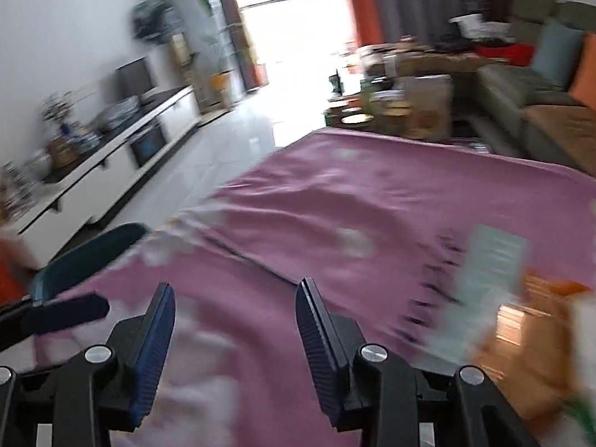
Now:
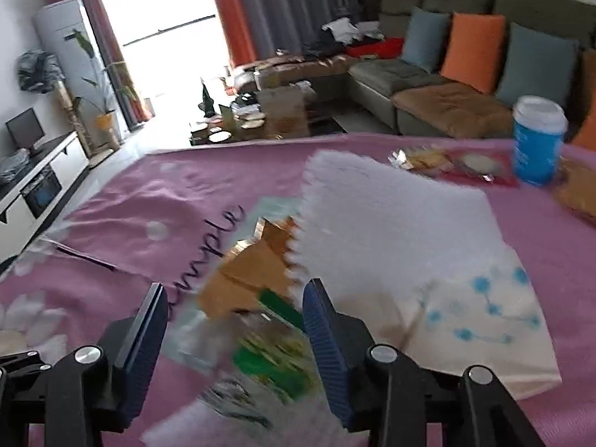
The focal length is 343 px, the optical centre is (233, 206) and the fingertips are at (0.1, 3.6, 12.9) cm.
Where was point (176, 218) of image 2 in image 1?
[379, 231]
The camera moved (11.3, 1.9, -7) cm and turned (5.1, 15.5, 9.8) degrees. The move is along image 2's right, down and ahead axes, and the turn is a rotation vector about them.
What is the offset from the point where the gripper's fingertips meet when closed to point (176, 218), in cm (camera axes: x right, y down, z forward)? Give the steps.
Match in image 1: (379, 231)
Lens distortion: too large to triangulate
Depth by eye ≈ 36.3 cm
Right of the camera ≈ -6.2 cm
Down from the camera ≈ 1.2 cm
From the fingertips = (right, down, depth) − fingertips = (-6.2, 1.2, 36.3) − (0.1, 3.6, 12.9) = (-6.3, -2.4, 23.4) cm
Between the fingers? no
